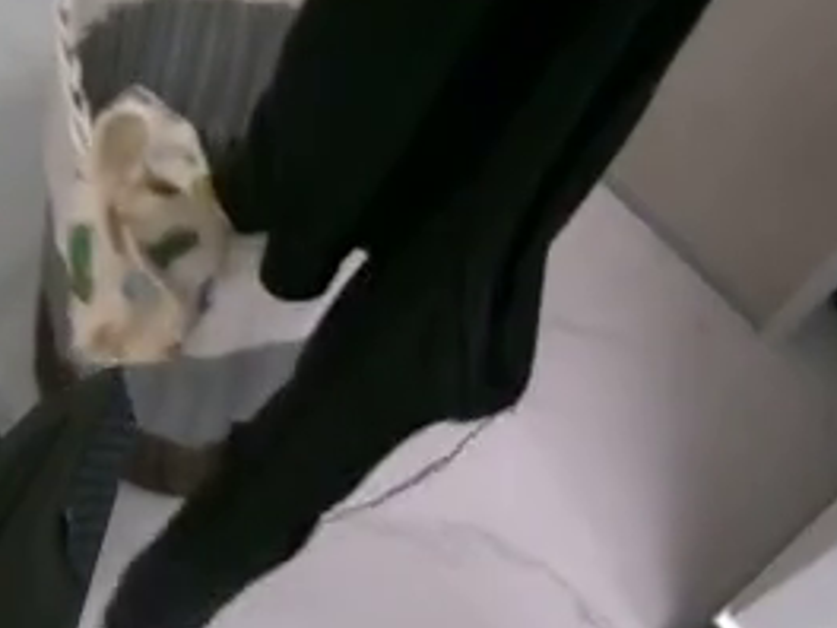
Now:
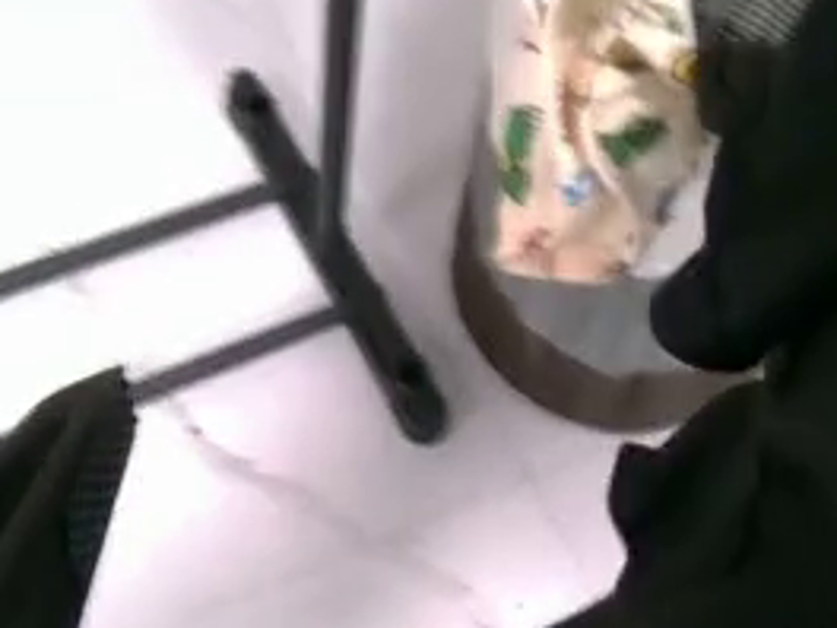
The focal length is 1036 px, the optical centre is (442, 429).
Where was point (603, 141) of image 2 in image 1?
[148, 250]
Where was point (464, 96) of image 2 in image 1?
[30, 211]
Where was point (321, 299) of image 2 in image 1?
out of view
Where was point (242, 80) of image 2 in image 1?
out of view
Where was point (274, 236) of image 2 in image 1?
out of view
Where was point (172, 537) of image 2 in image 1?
out of view
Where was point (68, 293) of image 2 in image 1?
out of view
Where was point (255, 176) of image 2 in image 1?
out of view
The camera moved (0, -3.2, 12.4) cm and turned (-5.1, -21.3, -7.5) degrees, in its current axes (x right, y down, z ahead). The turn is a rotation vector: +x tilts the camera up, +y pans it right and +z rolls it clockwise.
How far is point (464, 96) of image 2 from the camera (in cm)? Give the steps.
Same point in image 1: (30, 211)
Lens distortion: small
With the camera's turn undone = (30, 211) rotated by (5.1, 21.3, 7.5) degrees = (465, 105)
Parallax in y = 105 − 96 = 9 px, too small to triangulate
Estimated depth ≈ 104.6 cm
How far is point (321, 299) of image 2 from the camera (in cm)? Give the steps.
Same point in image 1: out of view, so can't triangulate
Estimated depth ≈ 91.5 cm
